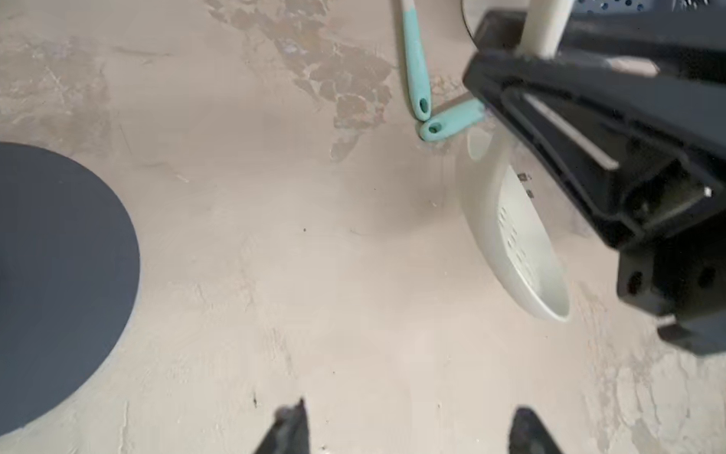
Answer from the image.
**Roughly how much farther back than pixel (724, 37) is pixel (446, 223)?**
approximately 279 millimetres

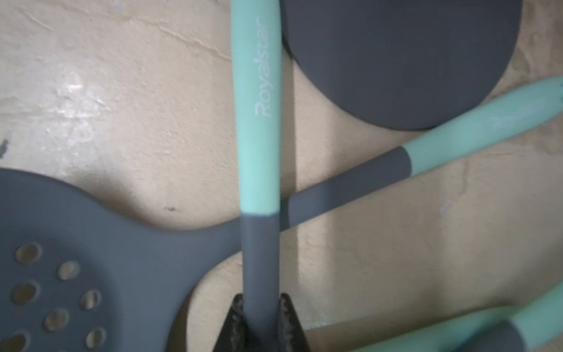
**Roughly how much farther back than pixel (137, 294) is pixel (542, 335)?**
approximately 27 millimetres

